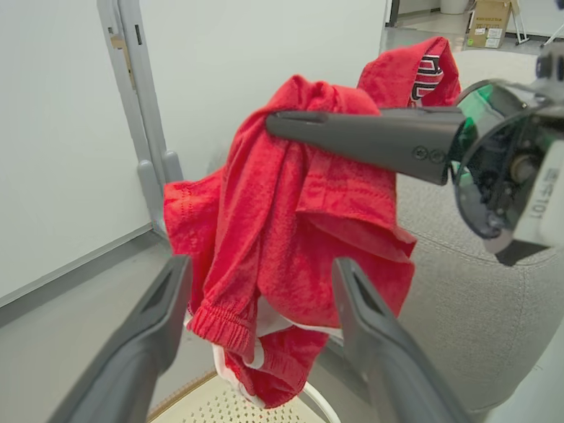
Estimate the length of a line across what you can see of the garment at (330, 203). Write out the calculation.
Physical span ≈ 11.5 cm
Opposite edges: (252, 113), (408, 293)
Apparent span = sqrt((408 - 252)^2 + (293 - 113)^2) = 238 px
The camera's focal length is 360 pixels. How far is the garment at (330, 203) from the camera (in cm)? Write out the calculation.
Depth = focal length * physical span / apparent span = 360 * 11.5 / 238 = 17.4 cm
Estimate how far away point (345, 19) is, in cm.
109.6
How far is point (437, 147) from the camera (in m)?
0.135
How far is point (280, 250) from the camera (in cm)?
16.7
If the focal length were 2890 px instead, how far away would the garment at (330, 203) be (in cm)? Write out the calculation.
Depth = focal length * physical span / apparent span = 2890 * 11.5 / 238 = 139.6 cm
